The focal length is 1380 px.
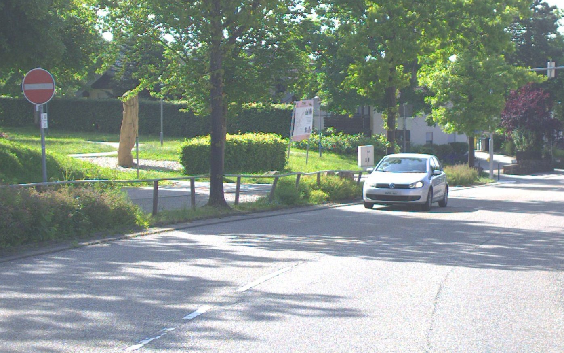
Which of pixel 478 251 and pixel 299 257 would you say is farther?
pixel 478 251

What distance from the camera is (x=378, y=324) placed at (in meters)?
12.5

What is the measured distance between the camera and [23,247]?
62.8ft

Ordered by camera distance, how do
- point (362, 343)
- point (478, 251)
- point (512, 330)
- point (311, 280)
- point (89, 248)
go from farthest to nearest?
point (478, 251) > point (89, 248) > point (311, 280) > point (512, 330) > point (362, 343)

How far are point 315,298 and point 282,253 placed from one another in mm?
5900

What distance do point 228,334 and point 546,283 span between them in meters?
6.14

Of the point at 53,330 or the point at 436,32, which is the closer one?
the point at 53,330

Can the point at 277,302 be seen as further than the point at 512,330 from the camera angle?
Yes

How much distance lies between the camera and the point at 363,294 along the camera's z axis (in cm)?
1491

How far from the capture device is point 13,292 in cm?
1435

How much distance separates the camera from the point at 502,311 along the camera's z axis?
45.2ft

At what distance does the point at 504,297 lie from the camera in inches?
593

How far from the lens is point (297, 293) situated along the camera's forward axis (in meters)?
14.8

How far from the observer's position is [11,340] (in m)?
11.0

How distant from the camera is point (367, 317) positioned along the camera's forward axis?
1291cm

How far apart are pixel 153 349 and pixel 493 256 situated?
10.8 m

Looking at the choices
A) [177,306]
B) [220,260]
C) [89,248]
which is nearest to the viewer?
[177,306]

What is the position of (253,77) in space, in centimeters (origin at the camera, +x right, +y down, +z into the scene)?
(-105, -369, 5191)

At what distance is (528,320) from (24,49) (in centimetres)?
3192

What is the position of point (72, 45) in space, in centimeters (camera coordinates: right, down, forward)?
(-638, -393, 4215)

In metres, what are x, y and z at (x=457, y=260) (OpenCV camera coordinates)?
(2.50, 1.19, 19.71)

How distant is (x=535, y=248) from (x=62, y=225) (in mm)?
7770

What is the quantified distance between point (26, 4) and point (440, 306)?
29232 millimetres
